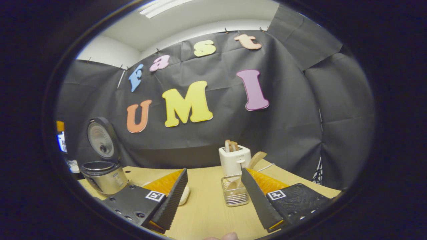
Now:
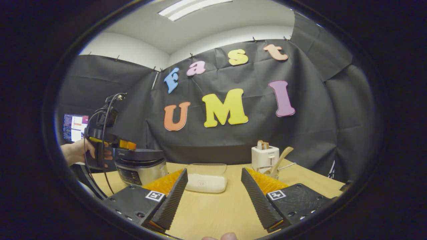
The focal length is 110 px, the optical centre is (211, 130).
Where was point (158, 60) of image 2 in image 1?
[128, 59]
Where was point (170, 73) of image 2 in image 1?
[135, 71]
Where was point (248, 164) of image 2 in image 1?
[217, 167]
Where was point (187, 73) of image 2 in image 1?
[150, 69]
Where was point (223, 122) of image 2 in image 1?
[184, 120]
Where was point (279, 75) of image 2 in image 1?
[250, 64]
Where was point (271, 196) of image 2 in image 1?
on the gripper
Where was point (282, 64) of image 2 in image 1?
[253, 53]
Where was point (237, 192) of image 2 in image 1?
[199, 207]
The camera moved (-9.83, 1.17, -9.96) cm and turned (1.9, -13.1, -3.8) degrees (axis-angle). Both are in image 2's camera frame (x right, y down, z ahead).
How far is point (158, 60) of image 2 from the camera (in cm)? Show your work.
Same point in image 1: (128, 59)
Lens distortion: too large to triangulate
Depth ≈ 179.5 cm
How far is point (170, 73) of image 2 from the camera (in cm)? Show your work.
Same point in image 1: (135, 71)
Lens distortion: too large to triangulate
Depth ≈ 119.5 cm
